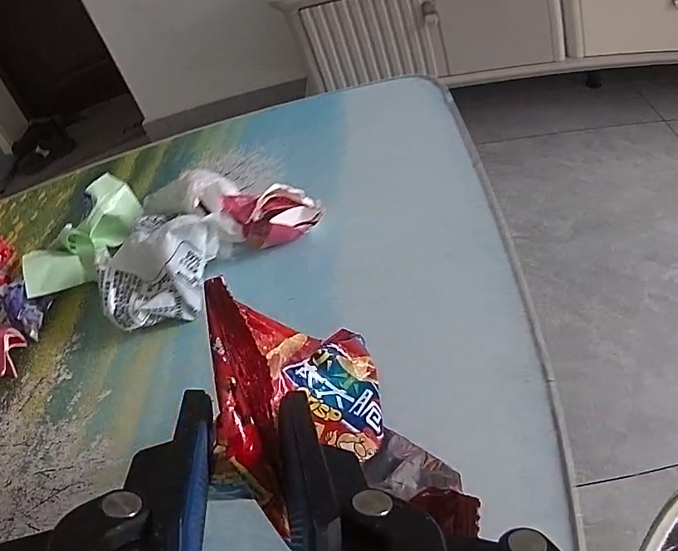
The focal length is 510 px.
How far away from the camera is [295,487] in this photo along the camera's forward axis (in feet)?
0.295

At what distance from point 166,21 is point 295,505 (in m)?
1.497

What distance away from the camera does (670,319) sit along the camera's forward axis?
694mm

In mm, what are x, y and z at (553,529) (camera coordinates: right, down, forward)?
(83, 91, 159)

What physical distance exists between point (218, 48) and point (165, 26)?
17.2 cm

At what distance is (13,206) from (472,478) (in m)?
0.526

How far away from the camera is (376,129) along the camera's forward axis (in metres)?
0.370

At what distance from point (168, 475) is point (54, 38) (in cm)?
242.2

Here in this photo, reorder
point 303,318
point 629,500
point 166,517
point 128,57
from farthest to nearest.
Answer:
1. point 128,57
2. point 629,500
3. point 303,318
4. point 166,517

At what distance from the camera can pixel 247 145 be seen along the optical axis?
406 millimetres

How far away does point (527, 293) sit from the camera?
9.37 inches

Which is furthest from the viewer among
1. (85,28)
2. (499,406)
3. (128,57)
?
(85,28)

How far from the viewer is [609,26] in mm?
967

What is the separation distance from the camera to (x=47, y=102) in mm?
2099

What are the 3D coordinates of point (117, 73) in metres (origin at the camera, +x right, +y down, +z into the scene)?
(-0.952, -0.911, 1.991)

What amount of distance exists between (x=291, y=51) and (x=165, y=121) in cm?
48.7

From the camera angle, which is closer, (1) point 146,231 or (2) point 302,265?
(1) point 146,231

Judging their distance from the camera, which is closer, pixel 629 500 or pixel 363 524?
pixel 363 524

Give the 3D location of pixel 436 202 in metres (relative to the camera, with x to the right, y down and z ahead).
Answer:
(0.058, -0.042, 0.296)

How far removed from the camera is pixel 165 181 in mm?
404

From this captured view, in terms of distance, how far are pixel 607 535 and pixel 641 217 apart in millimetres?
588

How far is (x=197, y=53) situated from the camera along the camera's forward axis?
4.458 feet

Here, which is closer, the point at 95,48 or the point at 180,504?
the point at 180,504
